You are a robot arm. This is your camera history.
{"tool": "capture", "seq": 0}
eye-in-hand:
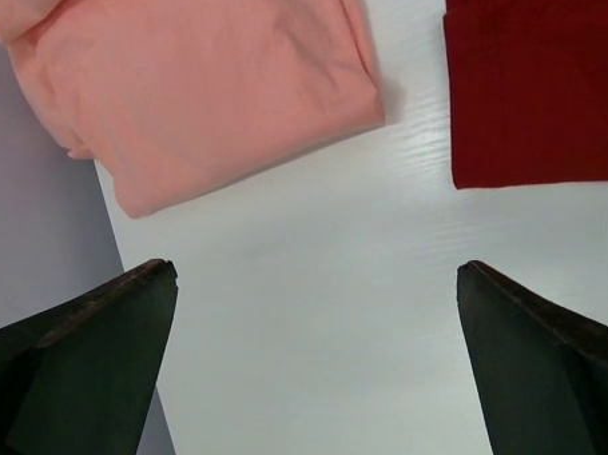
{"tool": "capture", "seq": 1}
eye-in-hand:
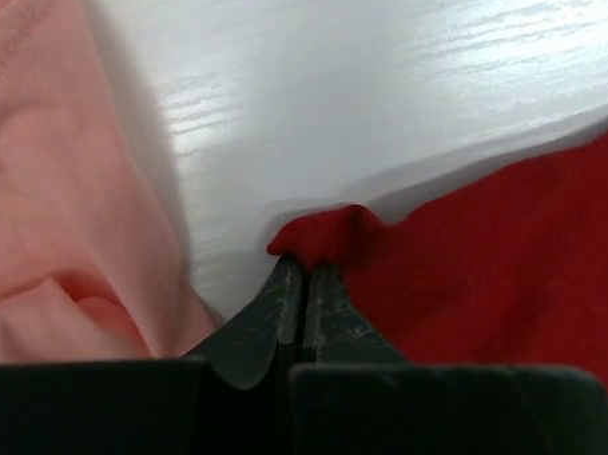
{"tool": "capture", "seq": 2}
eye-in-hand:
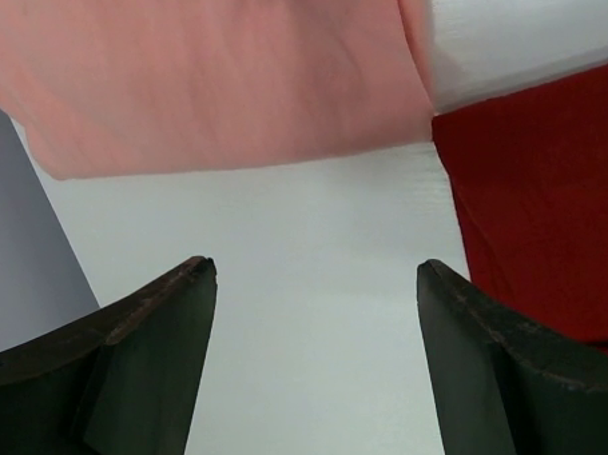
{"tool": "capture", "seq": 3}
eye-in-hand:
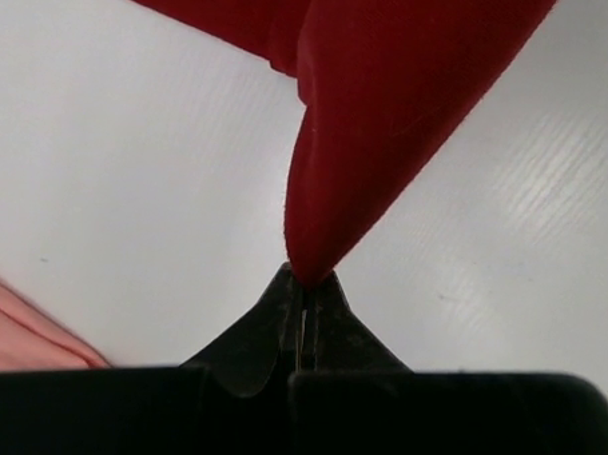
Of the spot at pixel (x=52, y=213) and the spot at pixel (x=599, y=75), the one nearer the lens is the spot at pixel (x=599, y=75).
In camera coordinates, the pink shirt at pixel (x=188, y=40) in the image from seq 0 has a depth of 297 mm.
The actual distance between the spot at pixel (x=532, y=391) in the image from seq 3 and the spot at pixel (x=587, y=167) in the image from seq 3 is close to 292 mm.
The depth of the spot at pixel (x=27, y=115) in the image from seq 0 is 410 mm.
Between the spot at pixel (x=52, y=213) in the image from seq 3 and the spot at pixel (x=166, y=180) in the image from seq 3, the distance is 103 mm.
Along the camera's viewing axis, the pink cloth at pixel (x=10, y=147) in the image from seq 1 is 115 mm out.
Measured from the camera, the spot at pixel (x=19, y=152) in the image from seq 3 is 382 mm away.
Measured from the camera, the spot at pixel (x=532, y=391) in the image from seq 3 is 32 mm away.
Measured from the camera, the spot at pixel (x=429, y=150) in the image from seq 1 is 143 mm away.
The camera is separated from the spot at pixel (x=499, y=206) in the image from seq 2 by 176 mm.
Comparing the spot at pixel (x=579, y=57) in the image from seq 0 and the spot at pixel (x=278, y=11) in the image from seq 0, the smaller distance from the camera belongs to the spot at pixel (x=579, y=57) in the image from seq 0.
